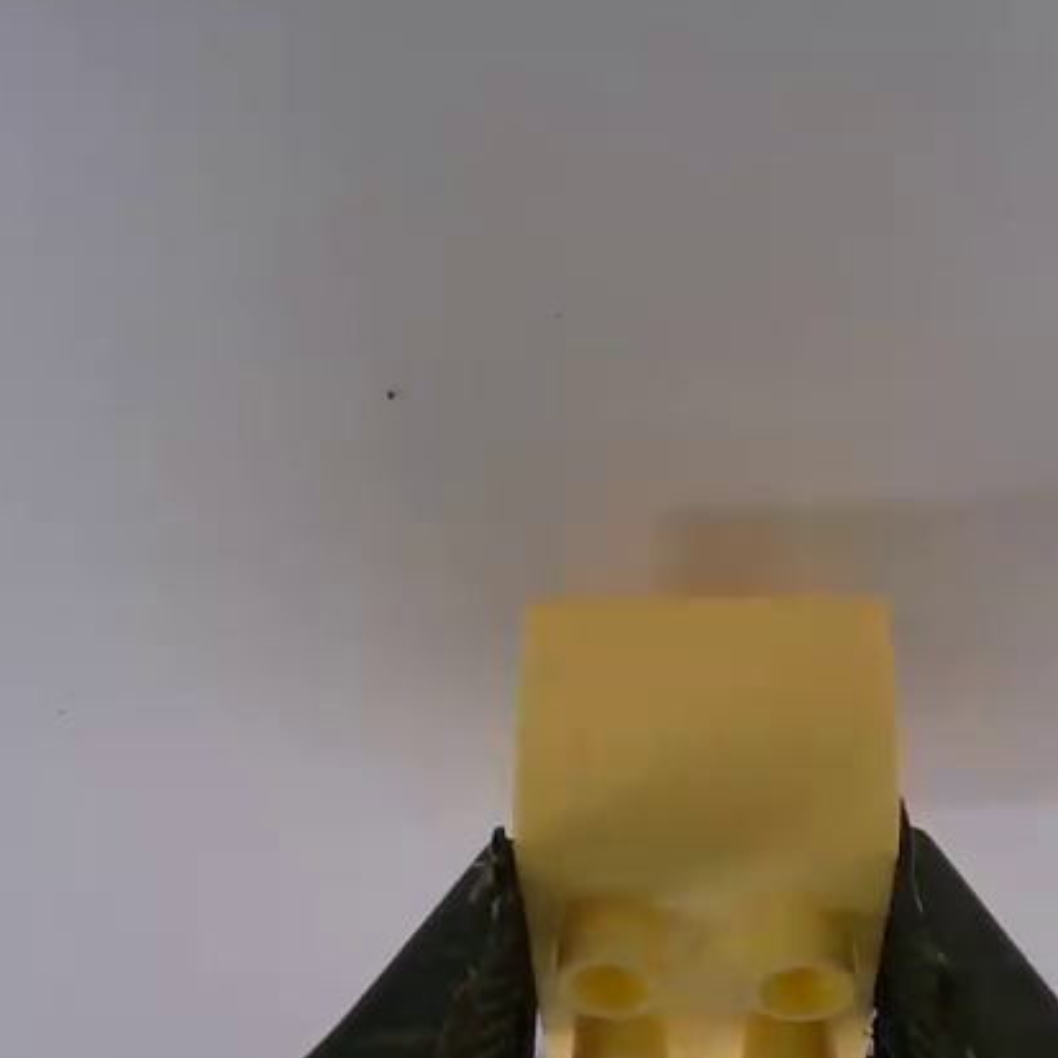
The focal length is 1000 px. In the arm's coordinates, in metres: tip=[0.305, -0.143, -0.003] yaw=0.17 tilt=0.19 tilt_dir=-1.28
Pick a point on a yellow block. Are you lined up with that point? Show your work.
Yellow block: pixel (708, 754)
Going straight down, the gripper lands at: (675, 895)
Gap right in the picture ~ 0.002 m
Gap up in the picture ~ 0.019 m
Picture right, in the arm's axes = (cos(yaw), sin(yaw)) = (cos(0.17), sin(0.17)) = (0.986, 0.169)
Picture up, in the arm's axes = (-sin(yaw), cos(yaw)) = (-0.169, 0.986)
Move = gap right * picture right + gap up * picture up = 0.002 * (0.986, 0.169) + 0.019 * (-0.169, 0.986) = (-0.001, 0.019) m
Target = tip + move = (0.305, -0.143) + (-0.001, 0.019) = (0.304, -0.124) m
Length of the move = sqrt((-0.001)**2 + 0.019**2) = 0.019 m
Lined up (within 0.02 m)? 0.019 < 0.02, so yes
